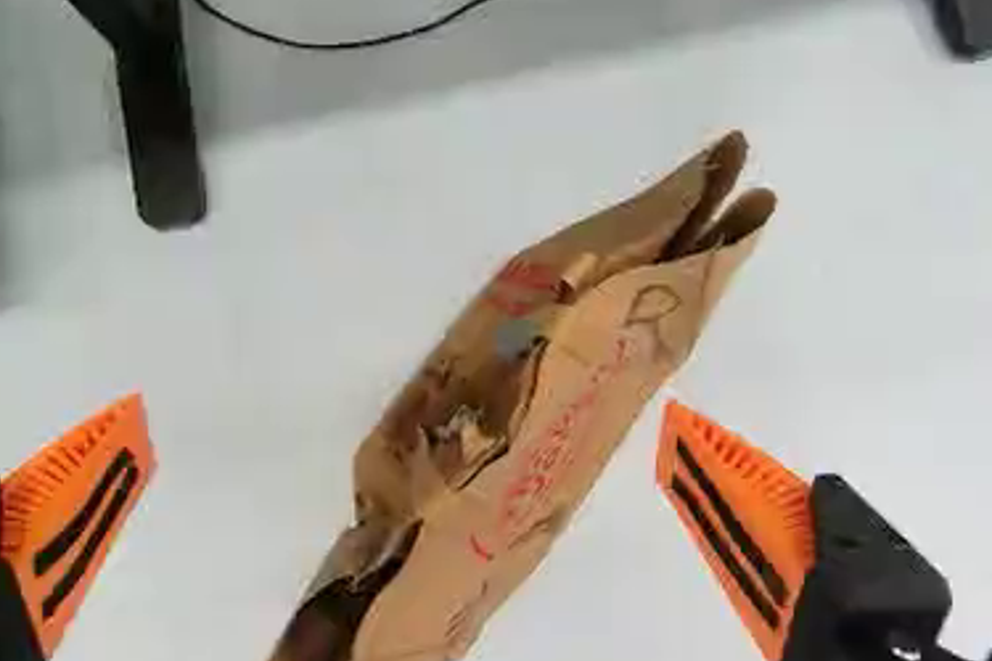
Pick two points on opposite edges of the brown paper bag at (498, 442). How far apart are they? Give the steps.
Actual size ≈ 19.2 cm
Edge pixels: (413, 379), (579, 503)
Size in the image = √((579 - 413)² + (503 - 379)²) = 207 px
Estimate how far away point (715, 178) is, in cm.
32.9
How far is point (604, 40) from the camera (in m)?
0.706
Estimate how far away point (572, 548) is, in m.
0.609
